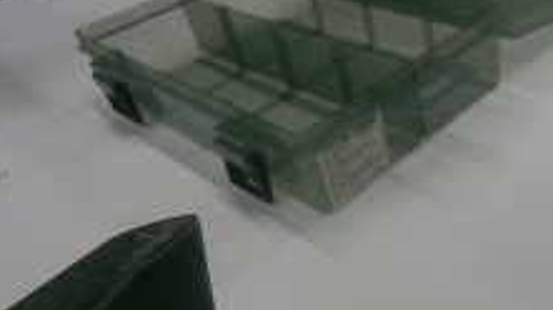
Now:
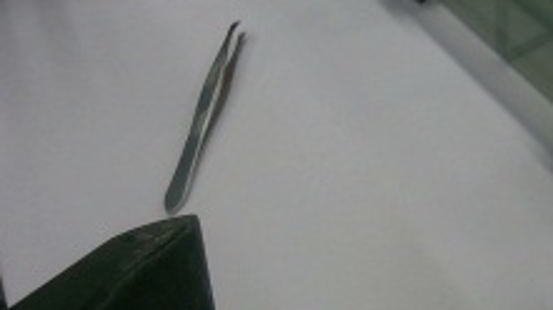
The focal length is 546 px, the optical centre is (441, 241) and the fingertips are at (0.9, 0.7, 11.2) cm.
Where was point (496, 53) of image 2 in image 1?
[197, 144]
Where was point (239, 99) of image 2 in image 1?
out of view
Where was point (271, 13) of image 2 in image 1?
[23, 154]
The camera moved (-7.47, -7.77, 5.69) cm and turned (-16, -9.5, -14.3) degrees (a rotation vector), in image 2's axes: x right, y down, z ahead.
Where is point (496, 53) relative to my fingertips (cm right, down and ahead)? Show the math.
Same point in image 1: (197, 144)
Lens distortion: small
Without the rotation = (197, 144) rotated by (16, 9.5, 14.3) degrees = (331, -66)
Parallax in x = 331 - 496 = -165 px
Pixels from centre = 331 - 441 = -110 px
Depth = (focal length * move right - pixels from centre * move ahead) / parallax = (546 * (-7.47) - (-110) * 5.69) / (-165) = (-4078.62 - (-625.9)) / (-165) = -3452.72 / (-165) = 20.9 cm
Right of the camera = (x - centre x) * depth / focal length = (496 - 441) * 20.9 / 546 = 2.1 cm
Down from the camera = (y - centre y) * depth / focal length = (53 - 241) * 20.9 / 546 = -7.2 cm
Offset = (right, down, depth) - fingertips = (2.1, -7.2, 20.9) - (0.9, 0.7, 11.2) = (1.2, -7.9, 9.7) cm
Between the fingers? no
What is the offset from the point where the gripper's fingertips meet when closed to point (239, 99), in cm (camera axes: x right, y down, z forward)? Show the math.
Same point in image 1: out of view, so can't triangulate
Depth ~ 20.7 cm
Right of the camera = (x - centre x) * depth / focal length = (239 - 441) * 20.7 / 546 = -7.7 cm
Down from the camera = (y - centre y) * depth / focal length = (99 - 241) * 20.7 / 546 = -5.4 cm
Offset = (right, down, depth) - fingertips = (-7.7, -5.4, 20.7) - (0.9, 0.7, 11.2) = (-8.6, -6.1, 9.5) cm
Between the fingers? no
